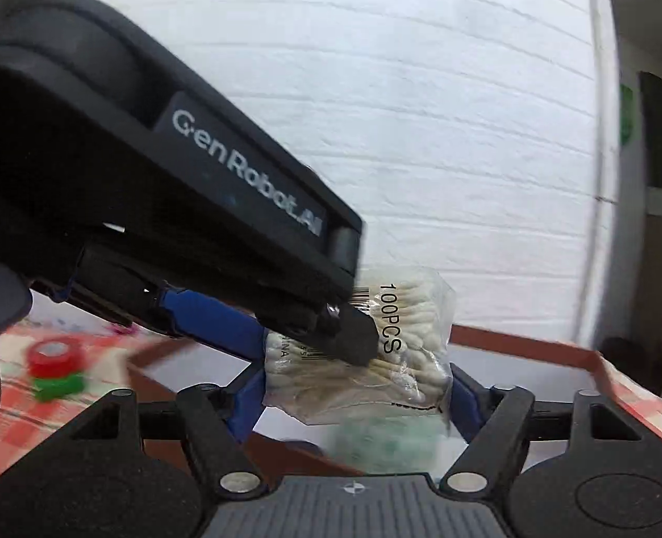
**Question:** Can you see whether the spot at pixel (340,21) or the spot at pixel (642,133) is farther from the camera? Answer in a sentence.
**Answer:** Comparing how far the spot at pixel (340,21) and the spot at pixel (642,133) are from the camera, the farther is the spot at pixel (642,133).

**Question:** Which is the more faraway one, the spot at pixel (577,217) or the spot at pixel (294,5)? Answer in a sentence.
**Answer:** Depth comparison of the spot at pixel (577,217) and the spot at pixel (294,5): the farther is the spot at pixel (577,217).

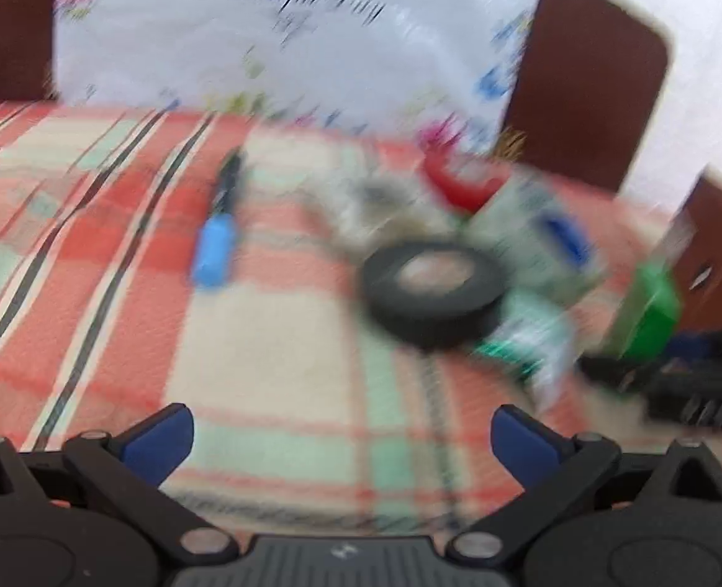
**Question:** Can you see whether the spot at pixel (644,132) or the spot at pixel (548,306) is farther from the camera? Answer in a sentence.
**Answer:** Comparing how far the spot at pixel (644,132) and the spot at pixel (548,306) are from the camera, the farther is the spot at pixel (644,132).

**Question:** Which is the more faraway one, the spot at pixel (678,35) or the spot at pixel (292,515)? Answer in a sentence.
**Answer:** Depth comparison of the spot at pixel (678,35) and the spot at pixel (292,515): the farther is the spot at pixel (678,35).

